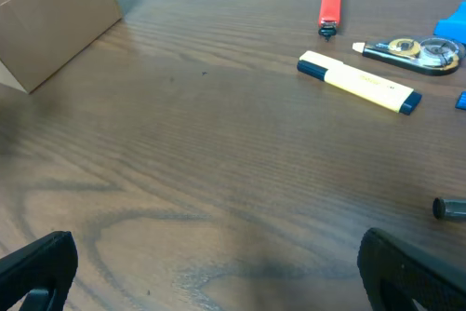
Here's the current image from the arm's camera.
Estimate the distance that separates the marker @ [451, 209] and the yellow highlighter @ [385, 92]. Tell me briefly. About 11.4cm, straight-line.
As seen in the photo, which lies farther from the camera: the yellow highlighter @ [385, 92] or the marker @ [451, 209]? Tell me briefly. That's the yellow highlighter.
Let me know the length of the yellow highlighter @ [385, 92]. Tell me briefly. 11.4cm.
